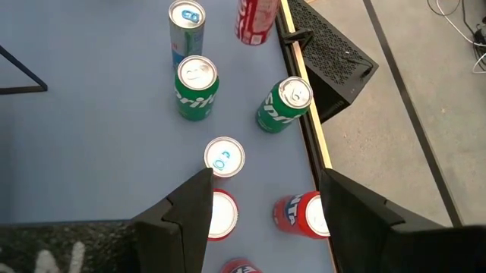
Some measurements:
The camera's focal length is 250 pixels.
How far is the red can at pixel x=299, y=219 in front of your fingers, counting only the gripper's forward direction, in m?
Roughly 0.174 m.

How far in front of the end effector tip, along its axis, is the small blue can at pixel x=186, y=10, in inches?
11.9 in from the fingertips.

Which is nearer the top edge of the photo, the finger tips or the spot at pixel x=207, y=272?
The finger tips are nearer the top of the photo than the spot at pixel x=207, y=272.

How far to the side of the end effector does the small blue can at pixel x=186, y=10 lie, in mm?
For the small blue can at pixel x=186, y=10: 97 mm left.

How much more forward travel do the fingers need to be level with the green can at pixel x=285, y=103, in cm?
The green can at pixel x=285, y=103: 26.1 cm.

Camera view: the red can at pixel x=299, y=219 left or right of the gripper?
Hmm, right.

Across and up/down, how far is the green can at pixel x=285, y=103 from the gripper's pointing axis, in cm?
The in-plane displacement from the gripper axis to the green can at pixel x=285, y=103 amounts to 4.8 cm right and 2.3 cm down.

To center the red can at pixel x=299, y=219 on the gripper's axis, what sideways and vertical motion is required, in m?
The sideways and vertical offset from the gripper's axis to the red can at pixel x=299, y=219 is 0.061 m right and 0.161 m down.

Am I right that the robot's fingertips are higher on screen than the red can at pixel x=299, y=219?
Yes.

